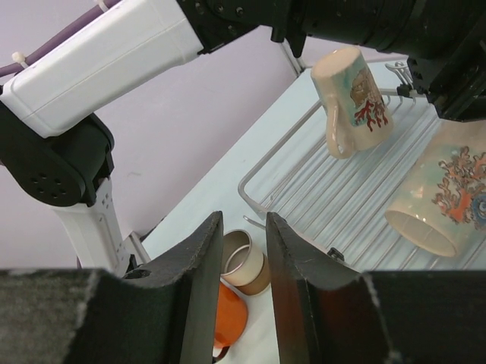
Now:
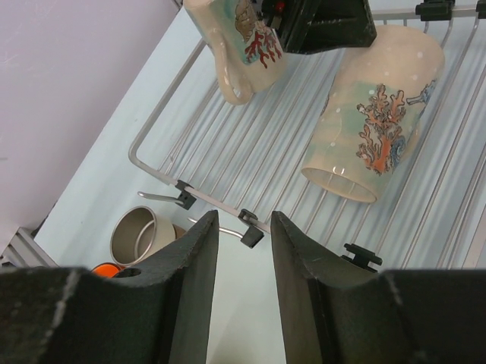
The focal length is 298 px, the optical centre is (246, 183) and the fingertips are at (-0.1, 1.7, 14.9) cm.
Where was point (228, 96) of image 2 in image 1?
[333, 150]
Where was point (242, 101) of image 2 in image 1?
[345, 156]
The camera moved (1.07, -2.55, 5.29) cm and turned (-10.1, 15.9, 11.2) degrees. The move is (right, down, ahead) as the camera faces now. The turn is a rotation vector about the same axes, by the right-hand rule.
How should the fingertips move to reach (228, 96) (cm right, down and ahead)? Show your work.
Same point in image 1: (333, 150)
Lens distortion: small
Without the rotation = (333, 150) rotated by (10.1, -15.9, -11.2) degrees = (237, 89)
Disparity in x = 237 - 228 = 9 px, too small to triangulate
Depth by eye ~ 37.0 cm
Right of the camera = (x - centre x) * depth / focal length = (228 - 246) * 37.0 / 298 = -2.2 cm
Down from the camera = (y - centre y) * depth / focal length = (96 - 183) * 37.0 / 298 = -10.8 cm
Offset = (right, down, depth) - fingertips = (-2.2, -10.8, 37.0) - (-0.1, 1.7, 14.9) = (-2.1, -12.5, 22.1) cm
Between the fingers? no
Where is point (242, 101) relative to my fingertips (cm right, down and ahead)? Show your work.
Same point in image 1: (345, 156)
Lens distortion: small
Without the rotation = (345, 156) rotated by (10.1, -15.9, -11.2) degrees = (249, 94)
Disparity in x = 249 - 242 = 7 px, too small to triangulate
Depth by eye ~ 38.9 cm
Right of the camera = (x - centre x) * depth / focal length = (242 - 246) * 38.9 / 298 = -0.5 cm
Down from the camera = (y - centre y) * depth / focal length = (101 - 183) * 38.9 / 298 = -10.7 cm
Offset = (right, down, depth) - fingertips = (-0.5, -10.7, 38.9) - (-0.1, 1.7, 14.9) = (-0.4, -12.4, 24.0) cm
Between the fingers? no
